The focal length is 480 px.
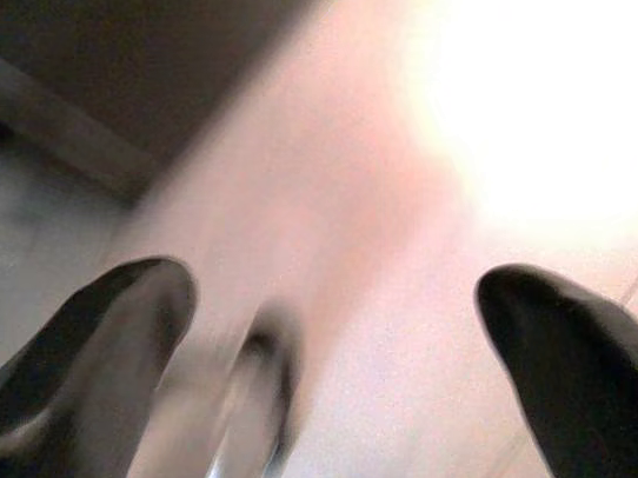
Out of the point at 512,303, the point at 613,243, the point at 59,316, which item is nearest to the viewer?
the point at 59,316

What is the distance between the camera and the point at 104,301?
73mm

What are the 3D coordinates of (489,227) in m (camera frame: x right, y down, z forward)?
(0.215, -0.015, 0.607)

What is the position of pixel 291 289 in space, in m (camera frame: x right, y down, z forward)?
(-0.037, 0.066, 0.626)

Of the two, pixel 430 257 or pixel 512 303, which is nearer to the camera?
pixel 512 303

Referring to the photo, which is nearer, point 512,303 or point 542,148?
point 512,303

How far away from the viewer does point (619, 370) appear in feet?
0.22

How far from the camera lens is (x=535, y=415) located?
0.286ft

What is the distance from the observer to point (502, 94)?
24.50 inches

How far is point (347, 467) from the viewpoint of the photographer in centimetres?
59.7

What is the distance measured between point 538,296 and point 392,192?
0.55 metres

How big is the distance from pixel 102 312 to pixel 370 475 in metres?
0.60

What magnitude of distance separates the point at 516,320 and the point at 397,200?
0.54 m

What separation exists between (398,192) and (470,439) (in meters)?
0.32

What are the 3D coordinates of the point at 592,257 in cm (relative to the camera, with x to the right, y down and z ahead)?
(33.6, 2.2, 59.2)

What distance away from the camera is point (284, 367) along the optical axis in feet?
2.01

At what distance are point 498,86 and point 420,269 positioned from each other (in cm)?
26.3

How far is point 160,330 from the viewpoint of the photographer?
88 millimetres

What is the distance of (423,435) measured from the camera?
0.59 meters

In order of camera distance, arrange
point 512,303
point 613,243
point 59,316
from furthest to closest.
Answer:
point 613,243, point 512,303, point 59,316

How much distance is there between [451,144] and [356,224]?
0.536 ft

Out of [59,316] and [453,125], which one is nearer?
[59,316]

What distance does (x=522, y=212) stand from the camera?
0.60 metres
